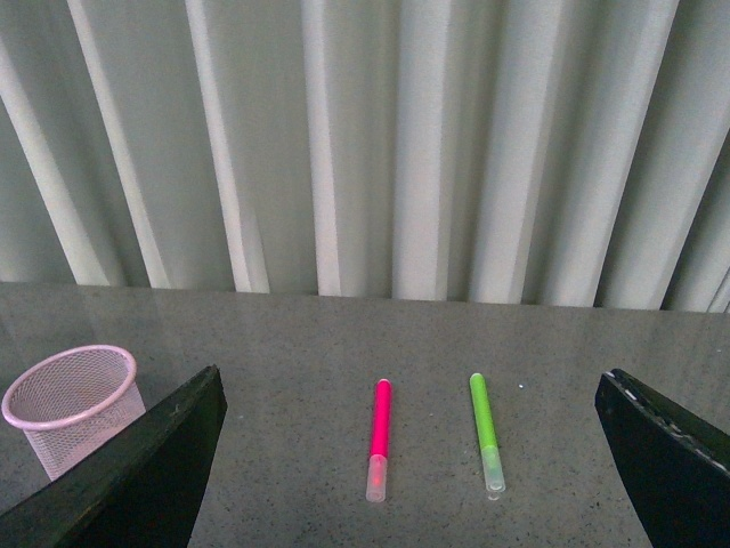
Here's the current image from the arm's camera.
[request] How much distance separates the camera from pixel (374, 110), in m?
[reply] The range from the camera to pixel (374, 110) is 0.554 m.
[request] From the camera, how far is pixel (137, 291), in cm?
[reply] The distance between the lens and pixel (137, 291) is 66.7 cm.
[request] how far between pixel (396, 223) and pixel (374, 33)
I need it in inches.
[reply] Pixel (374, 33) lies at a distance from pixel (396, 223) of about 9.0 in.
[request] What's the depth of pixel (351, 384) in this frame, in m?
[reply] Pixel (351, 384) has a depth from the camera of 0.493 m.
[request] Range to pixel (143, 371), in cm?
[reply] Looking through the camera, pixel (143, 371) is about 51.9 cm away.
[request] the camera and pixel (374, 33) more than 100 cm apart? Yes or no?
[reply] No.
